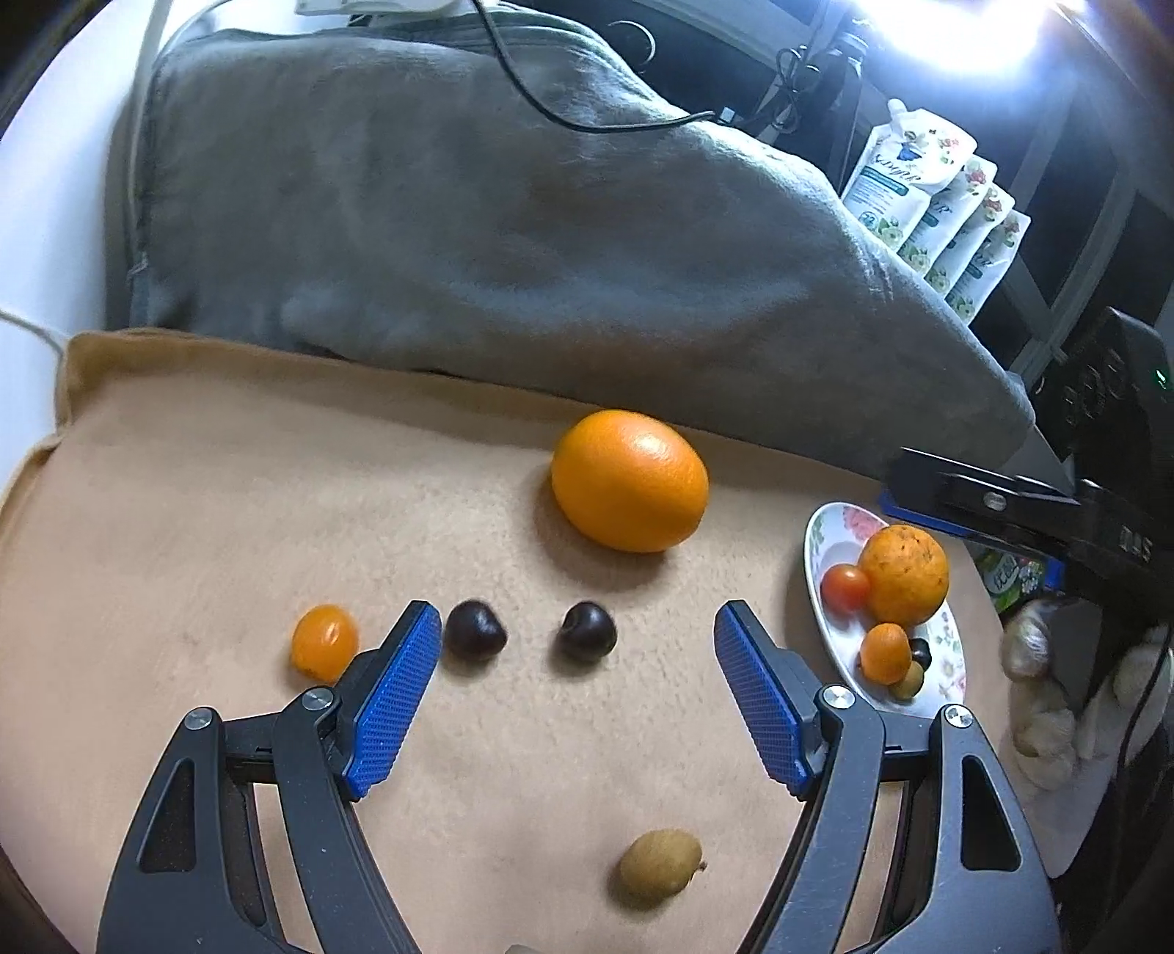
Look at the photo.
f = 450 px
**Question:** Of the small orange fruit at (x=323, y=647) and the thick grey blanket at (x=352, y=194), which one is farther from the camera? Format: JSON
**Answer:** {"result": "thick grey blanket"}

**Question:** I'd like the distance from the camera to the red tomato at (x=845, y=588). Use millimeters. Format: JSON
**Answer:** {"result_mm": 237}

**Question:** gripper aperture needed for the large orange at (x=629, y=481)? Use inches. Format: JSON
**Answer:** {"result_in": 2.9}

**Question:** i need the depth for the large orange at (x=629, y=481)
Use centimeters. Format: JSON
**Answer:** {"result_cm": 19.1}

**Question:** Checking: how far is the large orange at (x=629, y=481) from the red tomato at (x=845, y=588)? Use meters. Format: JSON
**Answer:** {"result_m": 0.162}

